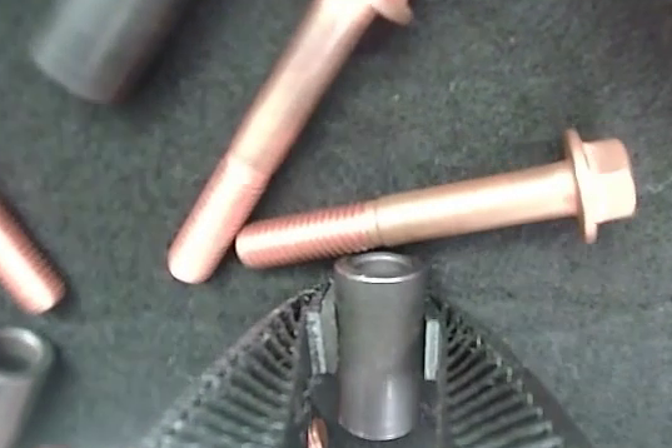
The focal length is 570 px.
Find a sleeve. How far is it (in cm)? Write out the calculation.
Position in the image: (376, 362)
Edge pixels: (379, 253), (379, 439)
Span in the image = 439 - 253 = 186 px
Actual span ≈ 3.8 cm
Depth = focal length · actual span / span in the image = 570 · 3.8 / 186 = 11.6 cm
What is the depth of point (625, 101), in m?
0.11
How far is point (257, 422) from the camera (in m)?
0.09
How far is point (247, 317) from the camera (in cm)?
12.8
